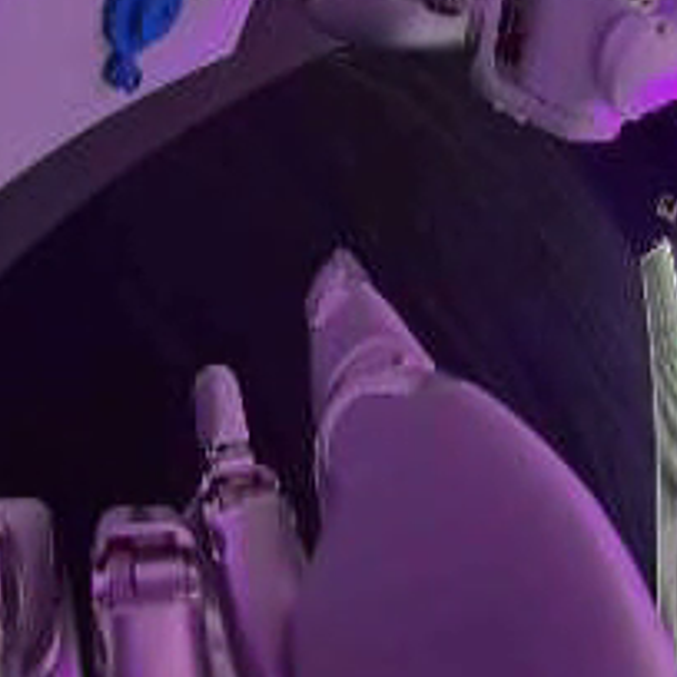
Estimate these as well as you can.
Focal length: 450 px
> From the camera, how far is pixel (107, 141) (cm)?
34.4 cm.
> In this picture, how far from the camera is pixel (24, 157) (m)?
Pixel (24, 157) sits about 0.243 m away.
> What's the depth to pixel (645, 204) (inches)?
About 89.9 in from the camera.
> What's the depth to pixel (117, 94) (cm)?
Estimated at 29.5 cm.
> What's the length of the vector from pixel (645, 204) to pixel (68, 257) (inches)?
Estimated: 113.0 in.
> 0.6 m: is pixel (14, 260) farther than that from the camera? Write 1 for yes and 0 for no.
0
